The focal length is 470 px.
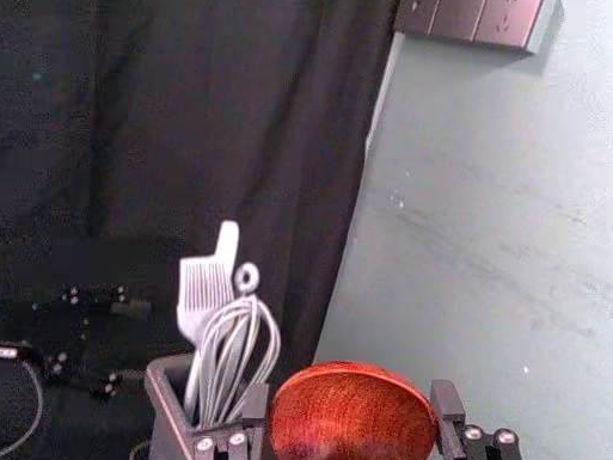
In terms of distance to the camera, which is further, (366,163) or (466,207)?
(366,163)

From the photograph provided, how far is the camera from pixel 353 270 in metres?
0.973

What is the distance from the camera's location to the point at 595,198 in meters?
0.613

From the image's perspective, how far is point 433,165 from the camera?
814 millimetres

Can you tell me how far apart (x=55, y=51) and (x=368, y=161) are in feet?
1.841

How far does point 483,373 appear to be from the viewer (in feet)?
2.448

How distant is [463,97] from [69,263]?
2.244 feet

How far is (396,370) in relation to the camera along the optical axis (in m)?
0.884

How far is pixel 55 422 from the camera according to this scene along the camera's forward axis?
45.1 centimetres

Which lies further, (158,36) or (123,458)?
(158,36)

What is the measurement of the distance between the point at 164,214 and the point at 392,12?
21.67 inches

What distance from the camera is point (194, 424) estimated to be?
31.1 cm

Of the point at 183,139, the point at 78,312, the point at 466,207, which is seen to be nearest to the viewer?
the point at 78,312

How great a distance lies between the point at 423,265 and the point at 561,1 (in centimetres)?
45.2

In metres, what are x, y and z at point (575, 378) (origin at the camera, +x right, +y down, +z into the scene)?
(0.371, 0.205, 0.637)

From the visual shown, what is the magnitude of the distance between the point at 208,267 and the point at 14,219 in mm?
600

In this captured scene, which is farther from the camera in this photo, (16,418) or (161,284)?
(161,284)

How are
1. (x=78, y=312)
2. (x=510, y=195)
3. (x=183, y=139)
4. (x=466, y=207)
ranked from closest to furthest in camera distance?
(x=78, y=312) → (x=510, y=195) → (x=466, y=207) → (x=183, y=139)

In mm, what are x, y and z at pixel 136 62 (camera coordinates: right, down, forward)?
(-266, -263, 741)

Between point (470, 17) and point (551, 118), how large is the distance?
0.657ft

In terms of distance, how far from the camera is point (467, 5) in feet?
2.322

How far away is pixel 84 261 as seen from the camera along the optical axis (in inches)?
29.91

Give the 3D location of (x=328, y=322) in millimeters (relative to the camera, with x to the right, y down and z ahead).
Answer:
(48, 202, 1038)
